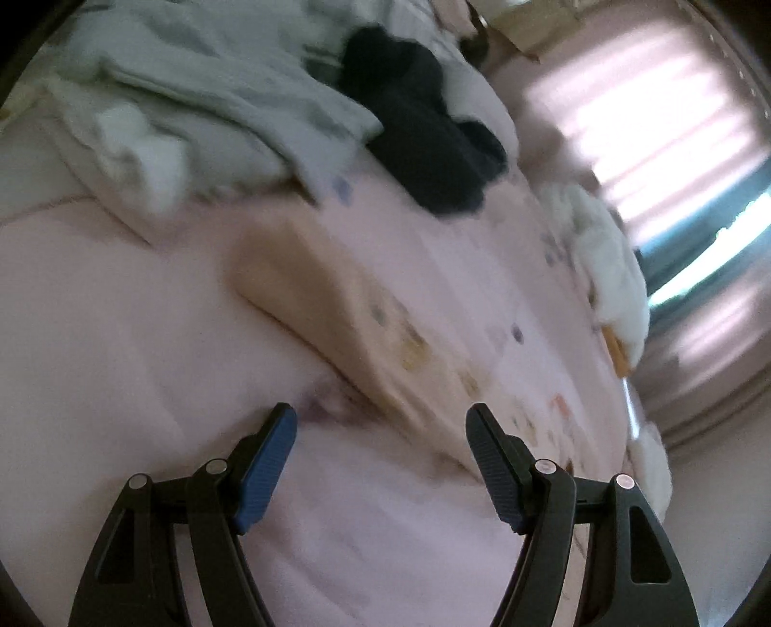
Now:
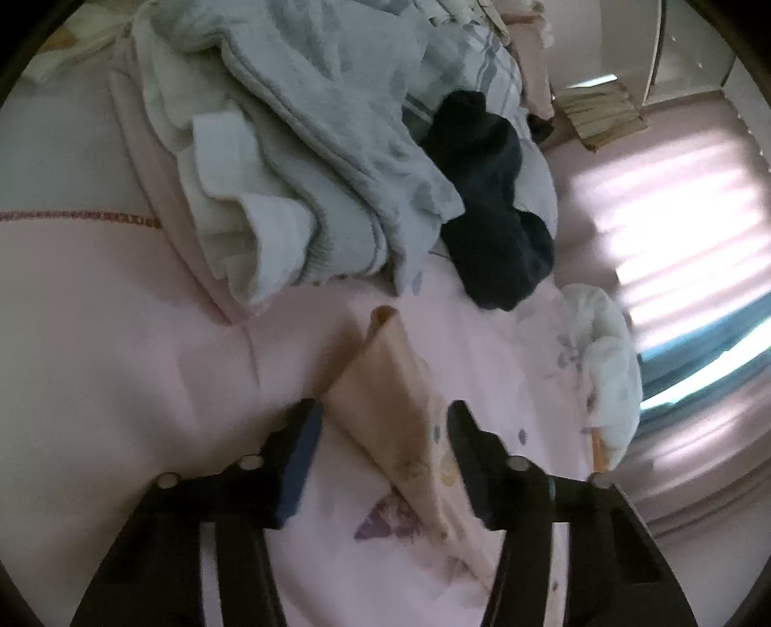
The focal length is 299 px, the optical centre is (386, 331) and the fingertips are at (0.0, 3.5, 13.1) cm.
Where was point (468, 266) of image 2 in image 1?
[411, 177]
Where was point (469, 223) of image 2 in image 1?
[397, 136]
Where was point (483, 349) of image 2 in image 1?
[450, 256]
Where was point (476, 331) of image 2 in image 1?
[438, 239]
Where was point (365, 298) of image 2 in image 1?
[276, 211]
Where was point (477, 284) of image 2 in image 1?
[425, 192]
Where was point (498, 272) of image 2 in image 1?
[444, 176]
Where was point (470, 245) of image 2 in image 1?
[405, 157]
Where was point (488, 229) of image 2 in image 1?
[418, 137]
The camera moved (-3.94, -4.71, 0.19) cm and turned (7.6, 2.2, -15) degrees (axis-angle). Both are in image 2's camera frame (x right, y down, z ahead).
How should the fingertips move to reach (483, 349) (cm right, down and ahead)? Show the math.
Same point in image 1: (450, 256)
Lens distortion: too large to triangulate
Estimated depth ≈ 32.4 cm
Right of the camera ≈ 10.9 cm
Down from the camera ≈ 2.1 cm
From the fingertips = (right, down, depth) − fingertips = (10.9, 2.1, 32.4) − (0.0, 3.5, 13.1) = (10.9, -1.4, 19.3) cm
Is that point where the fingertips would close? no
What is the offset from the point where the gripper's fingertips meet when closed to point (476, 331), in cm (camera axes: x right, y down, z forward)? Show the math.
Same point in image 1: (438, 239)
Lens distortion: too large to triangulate
Estimated depth ≈ 32.8 cm
Right of the camera ≈ 10.3 cm
Down from the camera ≈ 0.1 cm
From the fingertips = (right, down, depth) − fingertips = (10.3, 0.1, 32.8) − (0.0, 3.5, 13.1) = (10.3, -3.4, 19.7) cm
Is that point where the fingertips would close? no
